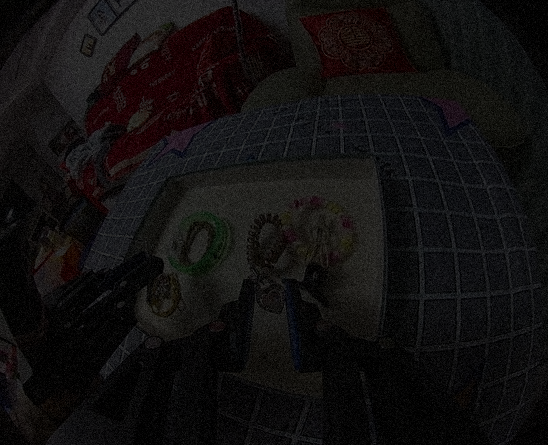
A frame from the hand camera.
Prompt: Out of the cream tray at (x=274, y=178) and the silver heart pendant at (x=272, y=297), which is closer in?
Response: the silver heart pendant

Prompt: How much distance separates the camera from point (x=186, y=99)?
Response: Somewhere near 99.1 centimeters.

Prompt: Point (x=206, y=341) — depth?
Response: The camera is 6.5 centimeters from point (x=206, y=341).

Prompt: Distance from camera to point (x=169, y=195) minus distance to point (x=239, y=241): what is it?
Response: by 7.9 centimeters

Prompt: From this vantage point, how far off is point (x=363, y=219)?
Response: Close to 18.6 centimeters.

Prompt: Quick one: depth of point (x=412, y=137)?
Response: Depth: 21.7 centimeters.

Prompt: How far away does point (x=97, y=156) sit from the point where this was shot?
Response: 129.1 centimeters from the camera.

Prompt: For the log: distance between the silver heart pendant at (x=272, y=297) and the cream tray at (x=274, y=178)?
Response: Roughly 15.7 centimeters in a straight line.

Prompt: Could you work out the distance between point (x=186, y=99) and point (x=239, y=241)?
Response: approx 120.0 centimeters

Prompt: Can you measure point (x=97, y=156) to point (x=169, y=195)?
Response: My estimate is 177.5 centimeters.

